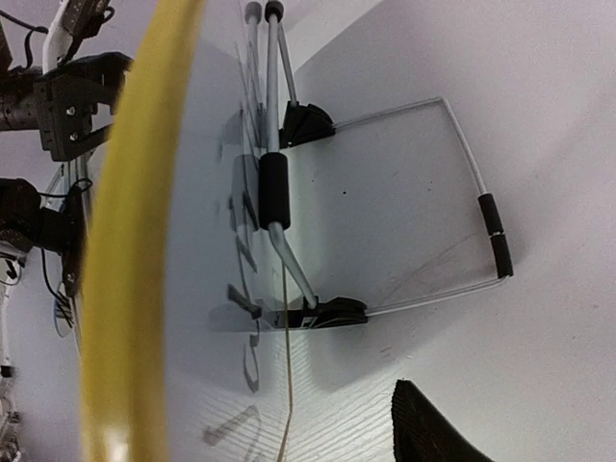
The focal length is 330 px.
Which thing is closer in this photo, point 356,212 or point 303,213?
point 356,212

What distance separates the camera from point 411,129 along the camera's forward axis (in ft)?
0.794

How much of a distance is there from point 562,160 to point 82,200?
2.017 feet

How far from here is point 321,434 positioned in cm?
21.0

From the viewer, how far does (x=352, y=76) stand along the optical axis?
28.3 centimetres

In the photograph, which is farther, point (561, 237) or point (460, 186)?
point (460, 186)

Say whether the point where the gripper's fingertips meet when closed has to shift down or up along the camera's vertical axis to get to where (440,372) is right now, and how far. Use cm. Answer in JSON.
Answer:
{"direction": "down", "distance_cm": 3.9}

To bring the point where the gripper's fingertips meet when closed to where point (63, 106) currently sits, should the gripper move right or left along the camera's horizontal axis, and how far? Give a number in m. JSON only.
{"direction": "left", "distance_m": 0.178}

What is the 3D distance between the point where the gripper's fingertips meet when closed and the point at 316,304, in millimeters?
135

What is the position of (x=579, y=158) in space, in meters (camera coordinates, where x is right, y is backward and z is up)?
(0.196, -0.172, 0.052)

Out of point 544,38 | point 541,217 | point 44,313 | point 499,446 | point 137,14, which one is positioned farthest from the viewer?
point 44,313

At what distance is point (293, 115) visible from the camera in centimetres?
27.5

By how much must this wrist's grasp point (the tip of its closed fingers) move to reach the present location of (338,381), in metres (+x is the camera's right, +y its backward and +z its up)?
(0.024, -0.123, -0.054)

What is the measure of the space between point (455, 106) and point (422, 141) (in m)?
0.043

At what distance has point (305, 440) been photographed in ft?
0.701

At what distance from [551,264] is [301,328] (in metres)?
0.179

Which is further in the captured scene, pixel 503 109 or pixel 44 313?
pixel 44 313

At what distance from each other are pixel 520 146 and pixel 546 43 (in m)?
0.115

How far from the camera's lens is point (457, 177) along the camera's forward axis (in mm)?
215

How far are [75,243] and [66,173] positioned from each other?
0.652ft

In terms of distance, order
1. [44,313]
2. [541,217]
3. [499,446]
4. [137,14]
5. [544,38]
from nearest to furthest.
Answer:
[499,446] → [541,217] → [544,38] → [137,14] → [44,313]

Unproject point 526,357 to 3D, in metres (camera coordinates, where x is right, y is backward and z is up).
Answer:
(0.140, -0.162, -0.077)

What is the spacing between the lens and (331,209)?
257mm

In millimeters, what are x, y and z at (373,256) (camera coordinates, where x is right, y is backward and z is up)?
(52, -231, -17)

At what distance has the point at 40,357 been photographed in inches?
17.54

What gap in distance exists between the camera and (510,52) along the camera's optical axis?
214 millimetres

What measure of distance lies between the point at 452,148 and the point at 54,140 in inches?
11.95
